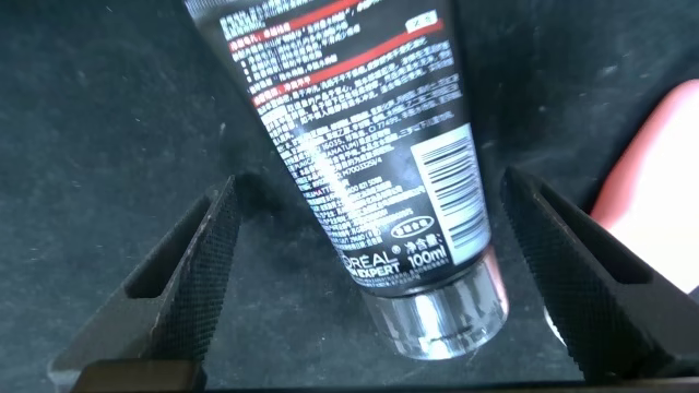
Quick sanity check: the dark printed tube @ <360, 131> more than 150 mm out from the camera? No.
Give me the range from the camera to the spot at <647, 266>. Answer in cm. Approximately 7.6 cm.
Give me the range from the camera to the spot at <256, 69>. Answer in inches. Approximately 3.8 in.
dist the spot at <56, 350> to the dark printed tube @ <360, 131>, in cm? Approximately 17.6 cm.
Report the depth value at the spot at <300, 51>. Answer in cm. Approximately 9.1 cm.
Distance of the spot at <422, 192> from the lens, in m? Approximately 0.096 m.
